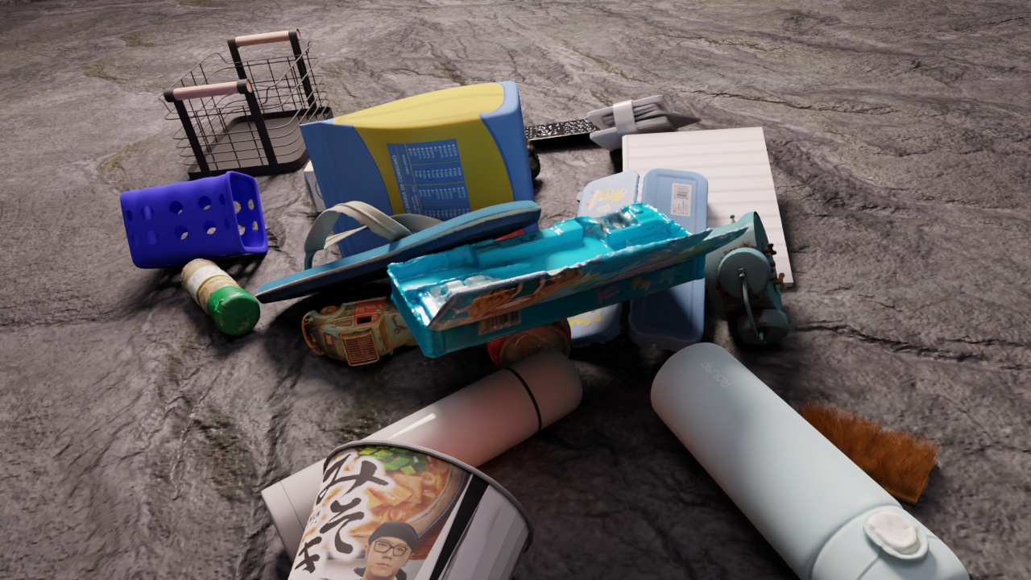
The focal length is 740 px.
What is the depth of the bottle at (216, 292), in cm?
70.7
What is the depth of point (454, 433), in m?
0.473
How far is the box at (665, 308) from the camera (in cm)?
65.0
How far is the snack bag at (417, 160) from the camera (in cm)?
71.7
